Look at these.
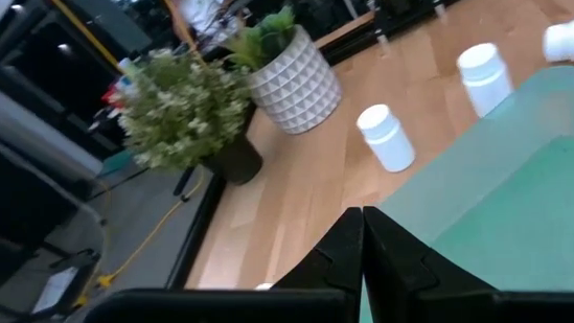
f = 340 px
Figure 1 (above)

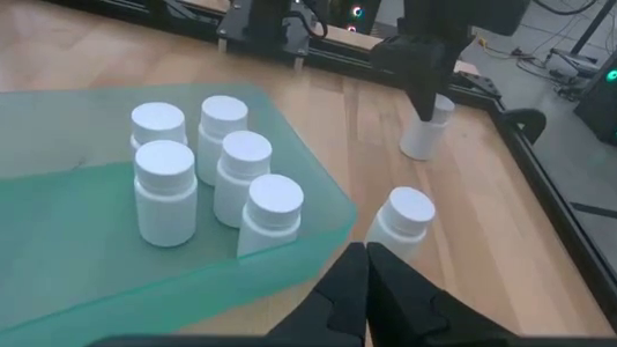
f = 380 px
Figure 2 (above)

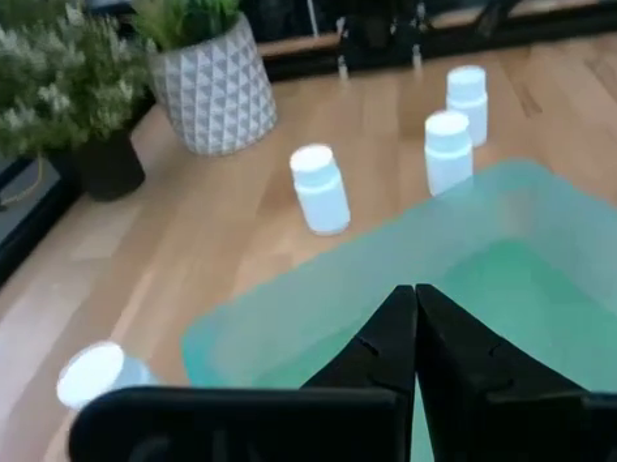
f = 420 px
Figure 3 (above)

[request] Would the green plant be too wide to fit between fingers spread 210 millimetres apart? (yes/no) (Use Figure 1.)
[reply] no
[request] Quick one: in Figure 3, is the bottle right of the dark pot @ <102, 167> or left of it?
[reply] right
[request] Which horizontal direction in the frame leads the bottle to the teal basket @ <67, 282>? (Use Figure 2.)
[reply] left
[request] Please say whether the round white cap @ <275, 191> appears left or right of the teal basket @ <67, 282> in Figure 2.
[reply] right
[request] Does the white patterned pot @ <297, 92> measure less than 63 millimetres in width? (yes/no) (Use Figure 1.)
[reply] no
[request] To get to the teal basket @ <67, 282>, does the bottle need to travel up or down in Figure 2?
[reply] down
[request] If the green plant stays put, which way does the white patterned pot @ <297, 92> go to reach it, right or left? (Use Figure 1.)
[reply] left
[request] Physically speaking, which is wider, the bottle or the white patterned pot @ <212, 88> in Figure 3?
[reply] the white patterned pot
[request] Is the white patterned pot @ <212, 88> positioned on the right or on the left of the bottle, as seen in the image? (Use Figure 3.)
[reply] left
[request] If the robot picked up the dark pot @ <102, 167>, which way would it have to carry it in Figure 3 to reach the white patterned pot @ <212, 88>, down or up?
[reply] up
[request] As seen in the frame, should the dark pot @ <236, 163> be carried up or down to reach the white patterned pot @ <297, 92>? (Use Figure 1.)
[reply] up
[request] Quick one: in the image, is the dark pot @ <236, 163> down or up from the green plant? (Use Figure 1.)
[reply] down
